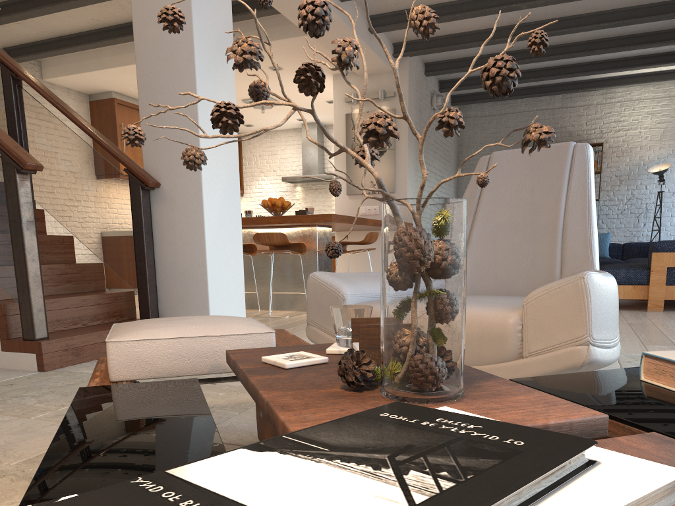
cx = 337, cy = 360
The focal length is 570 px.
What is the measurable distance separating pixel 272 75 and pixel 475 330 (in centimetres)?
684

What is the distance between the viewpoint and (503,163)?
2365mm

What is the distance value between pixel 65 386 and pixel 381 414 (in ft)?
8.29

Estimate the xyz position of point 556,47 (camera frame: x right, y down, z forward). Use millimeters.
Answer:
(2703, -3854, 7087)

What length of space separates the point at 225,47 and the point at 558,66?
5.95 meters

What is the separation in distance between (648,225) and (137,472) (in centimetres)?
1024

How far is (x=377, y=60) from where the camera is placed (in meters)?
6.63

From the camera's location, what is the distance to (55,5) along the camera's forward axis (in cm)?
539

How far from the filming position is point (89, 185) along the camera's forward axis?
12.6 ft

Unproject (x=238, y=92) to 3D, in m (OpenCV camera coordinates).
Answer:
(-1.40, -3.78, 8.12)

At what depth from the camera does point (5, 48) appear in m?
6.86

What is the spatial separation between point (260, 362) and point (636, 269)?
5161mm

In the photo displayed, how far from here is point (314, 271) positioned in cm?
567

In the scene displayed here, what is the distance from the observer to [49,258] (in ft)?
12.7

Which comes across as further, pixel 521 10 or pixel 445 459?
pixel 521 10

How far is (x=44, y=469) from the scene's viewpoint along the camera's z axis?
77cm

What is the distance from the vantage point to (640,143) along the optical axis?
29.8 ft

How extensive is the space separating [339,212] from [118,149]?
4236 millimetres

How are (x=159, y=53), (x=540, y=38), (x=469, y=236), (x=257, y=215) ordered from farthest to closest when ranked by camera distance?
(x=257, y=215) → (x=159, y=53) → (x=469, y=236) → (x=540, y=38)

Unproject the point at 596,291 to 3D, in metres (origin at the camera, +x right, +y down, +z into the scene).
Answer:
(0.67, -0.18, 1.48)

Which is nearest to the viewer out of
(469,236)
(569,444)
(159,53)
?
(569,444)

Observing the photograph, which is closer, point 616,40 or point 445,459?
point 445,459

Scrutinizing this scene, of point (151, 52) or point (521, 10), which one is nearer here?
point (151, 52)
